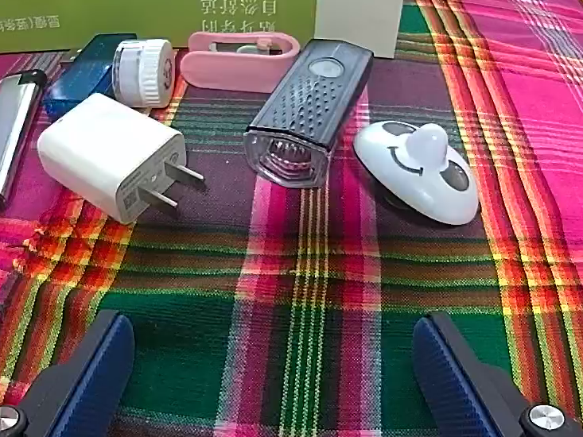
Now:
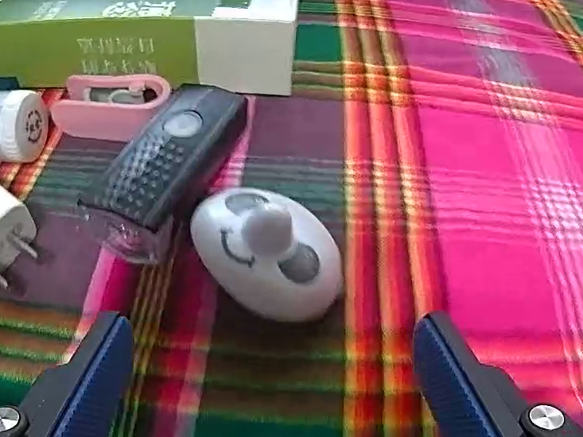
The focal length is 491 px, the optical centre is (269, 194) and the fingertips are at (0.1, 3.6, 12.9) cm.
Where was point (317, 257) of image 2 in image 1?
[465, 173]
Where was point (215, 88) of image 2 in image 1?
[344, 42]
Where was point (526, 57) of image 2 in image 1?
[577, 36]
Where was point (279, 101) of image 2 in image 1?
[385, 62]
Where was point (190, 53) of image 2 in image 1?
[310, 15]
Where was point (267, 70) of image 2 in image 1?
[378, 33]
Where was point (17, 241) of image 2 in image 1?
[177, 168]
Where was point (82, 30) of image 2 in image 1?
out of view
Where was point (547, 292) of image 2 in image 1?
out of view
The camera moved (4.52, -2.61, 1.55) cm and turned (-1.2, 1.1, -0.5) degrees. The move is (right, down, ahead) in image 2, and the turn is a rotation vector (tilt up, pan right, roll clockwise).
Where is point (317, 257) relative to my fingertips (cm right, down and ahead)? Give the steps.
Match in image 1: (465, 173)
Lens distortion: too large to triangulate
Depth by eye ≈ 12.9 cm
Right of the camera = (x − centre x) × depth ÷ focal length = (317 − 269) × 12.9 ÷ 491 = 1.3 cm
Down from the camera = (y − centre y) × depth ÷ focal length = (257 − 194) × 12.9 ÷ 491 = 1.7 cm
Offset = (right, down, depth) − fingertips = (1.3, 1.7, 12.9) − (0.1, 3.6, 12.9) = (1.2, -1.9, 0.0) cm
Between the fingers? no
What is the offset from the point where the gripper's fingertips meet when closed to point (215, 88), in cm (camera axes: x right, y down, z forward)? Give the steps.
Match in image 1: (344, 42)
Lens distortion: small
Without the rotation = (344, 42) rotated by (1.2, -1.1, 0.5) degrees = (336, 32)
Disparity in x = 336 − 215 = 121 px
Pixels from centre = 336 − 269 = 67 px
Depth = (focal length × move right − pixels from centre × move ahead) ÷ disparity = (491 × 4.52 − 67 × 1.55) ÷ 121 = (2219.32 − 103.85) ÷ 121 = 2115.47 ÷ 121 = 17.5 cm
Right of the camera = (x − centre x) × depth ÷ focal length = (215 − 269) × 17.5 ÷ 491 = -1.9 cm
Down from the camera = (y − centre y) × depth ÷ focal length = (88 − 194) × 17.5 ÷ 491 = -3.8 cm
Offset = (right, down, depth) − fingertips = (-1.9, -3.8, 17.5) − (0.1, 3.6, 12.9) = (-2.0, -7.4, 4.6) cm
Between the fingers? no
